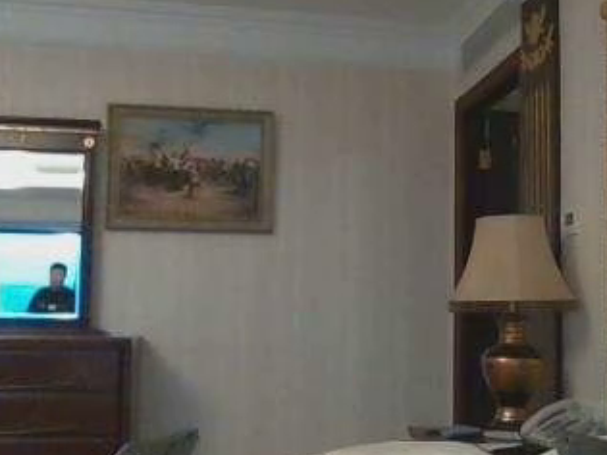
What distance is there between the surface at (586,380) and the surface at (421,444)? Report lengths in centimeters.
About 96.0 centimeters, straight-line.
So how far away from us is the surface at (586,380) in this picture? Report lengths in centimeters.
About 236.8 centimeters from the camera.
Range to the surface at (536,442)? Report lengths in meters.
Around 2.067 meters.
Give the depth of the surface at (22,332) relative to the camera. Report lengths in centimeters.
Approximately 312.5 centimeters.
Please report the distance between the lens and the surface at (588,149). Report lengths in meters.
Depth: 2.448 meters.
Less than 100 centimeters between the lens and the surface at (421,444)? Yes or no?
no
